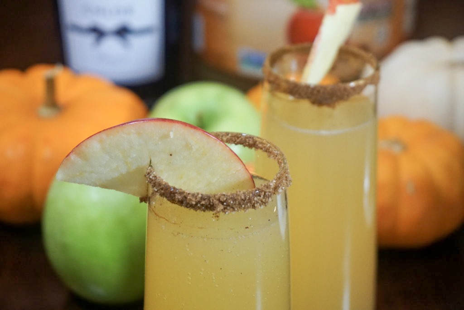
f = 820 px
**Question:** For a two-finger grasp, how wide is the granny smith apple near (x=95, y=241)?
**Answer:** 6.3 centimetres

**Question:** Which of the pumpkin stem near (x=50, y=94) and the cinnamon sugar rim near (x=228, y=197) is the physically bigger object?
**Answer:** the cinnamon sugar rim

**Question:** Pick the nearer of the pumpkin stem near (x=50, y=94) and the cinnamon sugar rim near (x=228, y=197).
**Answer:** the cinnamon sugar rim

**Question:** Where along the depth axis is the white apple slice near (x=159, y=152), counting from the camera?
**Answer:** 28.5 centimetres

